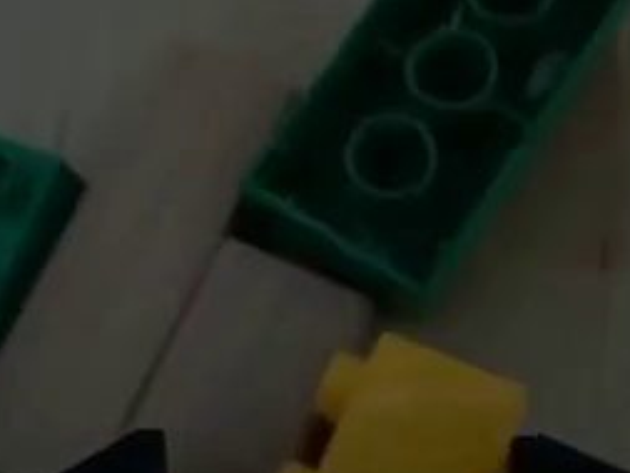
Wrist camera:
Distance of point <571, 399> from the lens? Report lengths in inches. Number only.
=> 5.0
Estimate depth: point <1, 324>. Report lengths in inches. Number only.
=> 4.9
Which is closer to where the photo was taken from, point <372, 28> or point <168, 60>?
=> point <372, 28>
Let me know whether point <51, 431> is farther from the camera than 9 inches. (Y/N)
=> N
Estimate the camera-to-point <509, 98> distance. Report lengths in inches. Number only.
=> 4.8
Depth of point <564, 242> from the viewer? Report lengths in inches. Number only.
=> 5.3
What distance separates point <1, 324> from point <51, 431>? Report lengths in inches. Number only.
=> 0.8
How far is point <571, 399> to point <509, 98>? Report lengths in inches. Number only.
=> 1.8
